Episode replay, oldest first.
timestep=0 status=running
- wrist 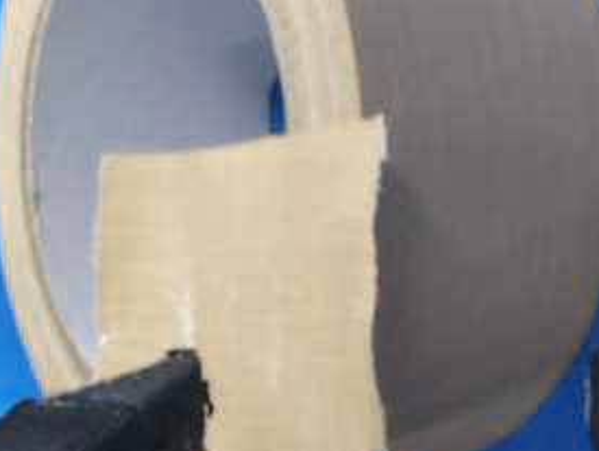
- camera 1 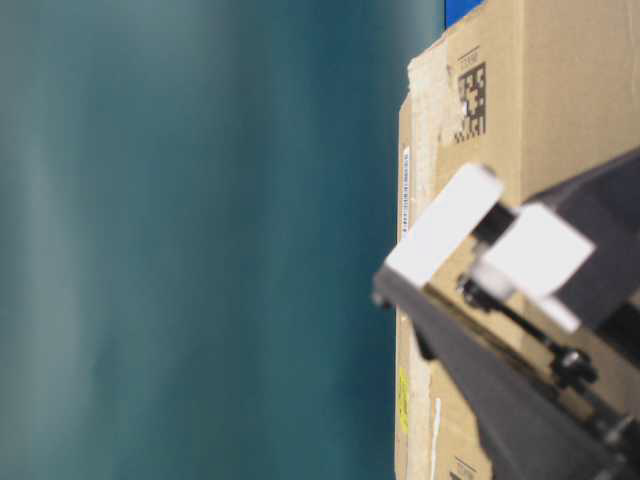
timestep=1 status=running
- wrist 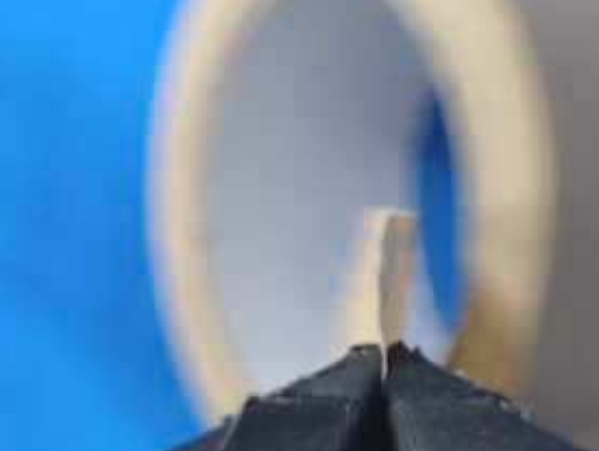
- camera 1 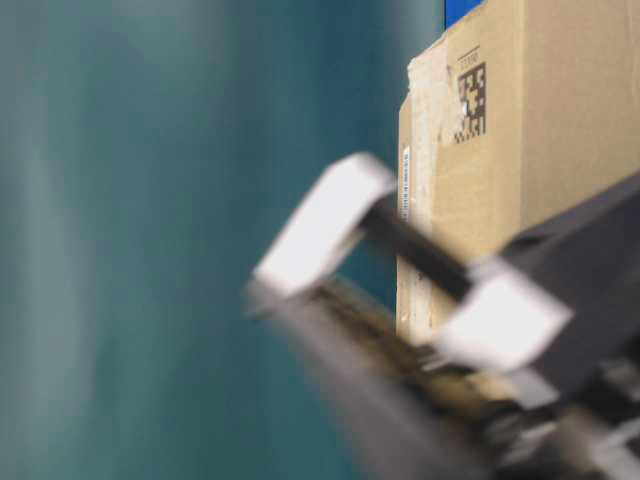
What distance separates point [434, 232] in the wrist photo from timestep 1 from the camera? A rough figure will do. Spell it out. ten inches
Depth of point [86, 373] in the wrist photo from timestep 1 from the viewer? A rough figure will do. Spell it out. fifteen inches
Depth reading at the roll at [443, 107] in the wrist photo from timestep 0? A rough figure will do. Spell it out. seven inches
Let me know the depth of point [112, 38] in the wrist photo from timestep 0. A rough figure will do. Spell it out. nine inches
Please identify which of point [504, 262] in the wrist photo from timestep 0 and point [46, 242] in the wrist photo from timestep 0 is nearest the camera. point [504, 262] in the wrist photo from timestep 0
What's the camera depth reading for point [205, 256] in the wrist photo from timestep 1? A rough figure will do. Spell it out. ten inches
